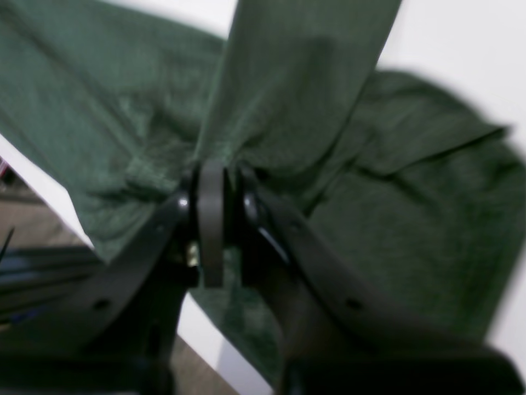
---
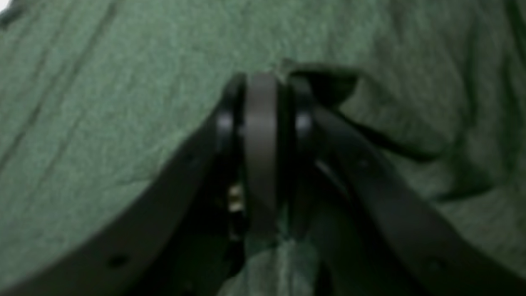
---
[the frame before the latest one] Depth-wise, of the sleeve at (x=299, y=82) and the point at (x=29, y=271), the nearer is the sleeve at (x=299, y=82).
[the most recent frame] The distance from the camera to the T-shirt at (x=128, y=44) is 28.6 cm.
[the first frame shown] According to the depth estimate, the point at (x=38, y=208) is 116.4 cm from the camera.
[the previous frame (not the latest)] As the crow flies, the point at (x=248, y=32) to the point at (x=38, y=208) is 131.4 cm.
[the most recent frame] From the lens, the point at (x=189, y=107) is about 23.1 cm away.
